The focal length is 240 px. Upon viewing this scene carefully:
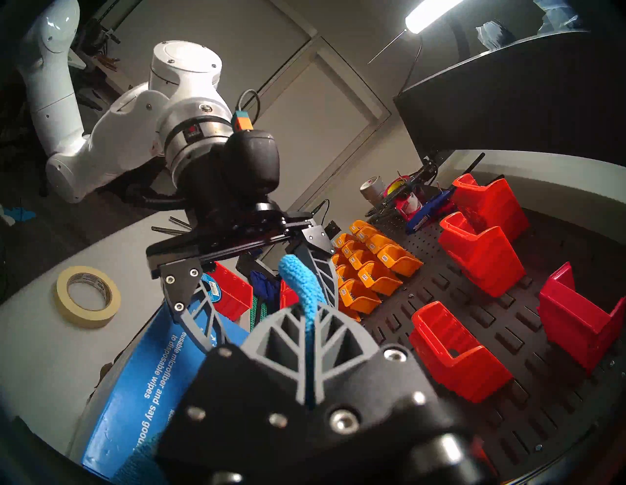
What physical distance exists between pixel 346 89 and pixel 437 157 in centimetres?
173.1

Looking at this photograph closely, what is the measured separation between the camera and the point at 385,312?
0.609m

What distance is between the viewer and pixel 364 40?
2096 millimetres

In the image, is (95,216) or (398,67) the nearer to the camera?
(95,216)

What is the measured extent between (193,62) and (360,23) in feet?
9.068

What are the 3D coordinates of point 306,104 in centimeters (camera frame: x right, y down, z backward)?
(-2.1, -134.2, -225.9)

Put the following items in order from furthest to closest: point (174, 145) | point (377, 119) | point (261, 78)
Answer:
point (377, 119), point (261, 78), point (174, 145)

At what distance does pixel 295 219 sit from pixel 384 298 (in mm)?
516

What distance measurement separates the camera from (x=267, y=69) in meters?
2.129

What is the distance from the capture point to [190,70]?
205mm

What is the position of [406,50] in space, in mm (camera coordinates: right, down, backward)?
(1002, -1944, -2134)

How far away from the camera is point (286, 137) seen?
2.336 m

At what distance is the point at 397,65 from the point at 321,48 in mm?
800

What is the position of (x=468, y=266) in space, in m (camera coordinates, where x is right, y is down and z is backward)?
(0.270, 0.045, -0.377)

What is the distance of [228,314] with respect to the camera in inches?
24.20

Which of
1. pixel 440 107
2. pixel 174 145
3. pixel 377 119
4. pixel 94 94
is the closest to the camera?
pixel 174 145

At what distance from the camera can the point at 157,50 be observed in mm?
198

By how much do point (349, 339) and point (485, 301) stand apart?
0.476 meters

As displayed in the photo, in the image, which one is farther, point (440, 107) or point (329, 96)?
point (329, 96)

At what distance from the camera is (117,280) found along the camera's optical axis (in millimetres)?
436

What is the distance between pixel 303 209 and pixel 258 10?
2041 millimetres

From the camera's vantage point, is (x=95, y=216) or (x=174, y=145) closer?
(x=174, y=145)

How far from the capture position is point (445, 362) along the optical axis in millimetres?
260
